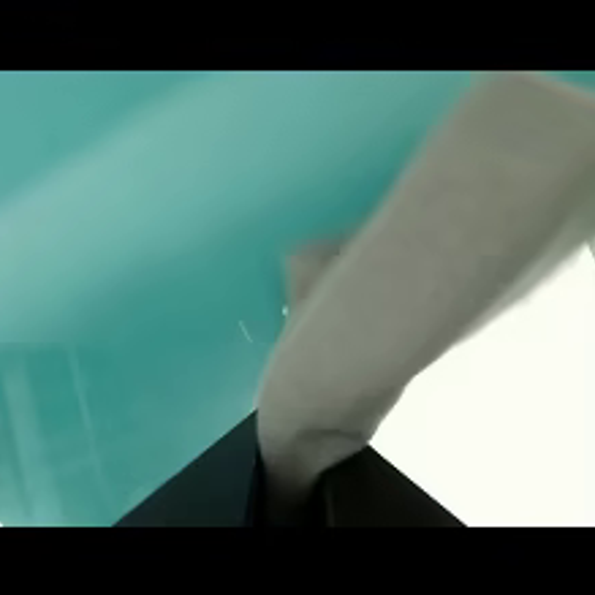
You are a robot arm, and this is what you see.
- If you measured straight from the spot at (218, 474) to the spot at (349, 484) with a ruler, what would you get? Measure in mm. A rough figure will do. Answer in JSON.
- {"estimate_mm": 26}
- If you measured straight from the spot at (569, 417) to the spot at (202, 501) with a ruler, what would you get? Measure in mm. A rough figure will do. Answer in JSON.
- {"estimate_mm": 366}
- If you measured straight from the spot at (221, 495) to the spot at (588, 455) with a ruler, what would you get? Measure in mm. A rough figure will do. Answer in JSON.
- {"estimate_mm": 365}
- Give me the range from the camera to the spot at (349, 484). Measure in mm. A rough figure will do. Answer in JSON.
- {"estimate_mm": 123}
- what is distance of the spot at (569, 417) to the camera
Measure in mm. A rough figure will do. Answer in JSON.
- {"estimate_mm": 416}
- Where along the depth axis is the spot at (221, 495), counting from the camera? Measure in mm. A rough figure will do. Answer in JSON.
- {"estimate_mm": 112}
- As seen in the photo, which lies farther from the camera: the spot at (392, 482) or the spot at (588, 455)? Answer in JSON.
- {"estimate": "spot at (588, 455)"}
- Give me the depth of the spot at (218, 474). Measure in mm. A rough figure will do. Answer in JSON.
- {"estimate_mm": 121}
